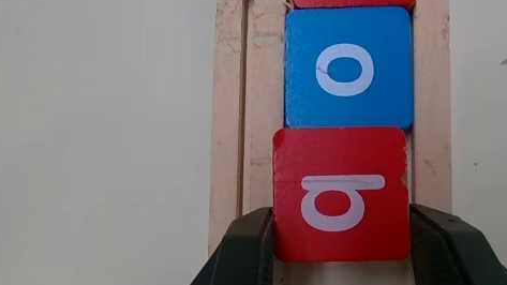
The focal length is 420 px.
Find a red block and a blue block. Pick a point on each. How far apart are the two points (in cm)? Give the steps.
Red block: pixel (341, 210), depth ~ 9.4 cm
Blue block: pixel (348, 55), depth ~ 10.6 cm
Difference across the image ~ 3.8 cm
Depth difference = 10.6 - 9.4 = 1.2 cm
Straight-line distance = sqrt(difference across the image**2 + depth difference**2) = sqrt(3.8**2 + 1.2**2) = 4.0 cm
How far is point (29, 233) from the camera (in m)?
0.132
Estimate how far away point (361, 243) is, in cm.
9.3
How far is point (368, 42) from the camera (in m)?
0.106
